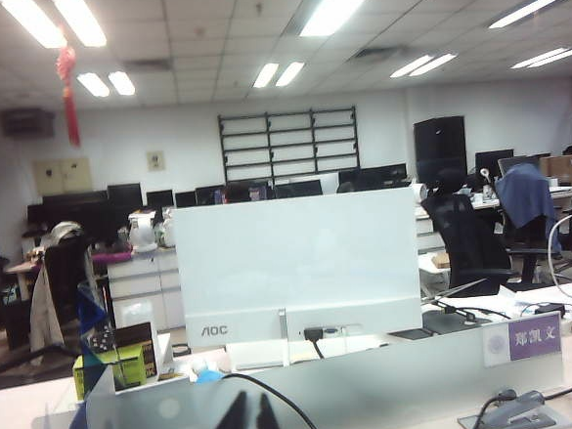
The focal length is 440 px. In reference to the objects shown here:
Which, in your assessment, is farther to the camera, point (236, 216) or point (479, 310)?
point (479, 310)

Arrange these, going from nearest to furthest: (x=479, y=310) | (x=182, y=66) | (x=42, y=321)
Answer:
(x=479, y=310)
(x=42, y=321)
(x=182, y=66)

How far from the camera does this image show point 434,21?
4.322 meters

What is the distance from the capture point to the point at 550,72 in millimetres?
6079

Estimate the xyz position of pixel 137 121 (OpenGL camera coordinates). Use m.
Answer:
(-1.891, 1.183, -5.739)

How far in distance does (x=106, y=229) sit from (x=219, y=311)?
3522 millimetres

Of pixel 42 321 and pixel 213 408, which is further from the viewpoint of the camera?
pixel 42 321

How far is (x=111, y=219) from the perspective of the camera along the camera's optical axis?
420.1 cm

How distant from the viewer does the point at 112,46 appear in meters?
4.113

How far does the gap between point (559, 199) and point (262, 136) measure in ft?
11.528

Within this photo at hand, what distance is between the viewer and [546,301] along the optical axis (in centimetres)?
138.1

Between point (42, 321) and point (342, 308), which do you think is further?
point (42, 321)

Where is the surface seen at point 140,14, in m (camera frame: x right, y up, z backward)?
(-1.152, 1.588, -3.590)

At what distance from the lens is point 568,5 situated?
4.291 m

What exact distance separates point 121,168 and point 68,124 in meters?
0.789

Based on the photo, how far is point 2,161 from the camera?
207.02 inches

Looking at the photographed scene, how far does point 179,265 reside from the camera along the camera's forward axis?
0.973 m

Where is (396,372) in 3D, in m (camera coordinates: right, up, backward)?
(0.209, -0.300, -0.834)

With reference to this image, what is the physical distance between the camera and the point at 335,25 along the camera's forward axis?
4.038m

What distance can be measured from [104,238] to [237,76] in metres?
2.406

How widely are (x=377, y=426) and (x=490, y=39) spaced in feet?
17.115

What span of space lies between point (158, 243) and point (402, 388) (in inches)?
129.29

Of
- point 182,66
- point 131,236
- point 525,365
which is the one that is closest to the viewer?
point 525,365
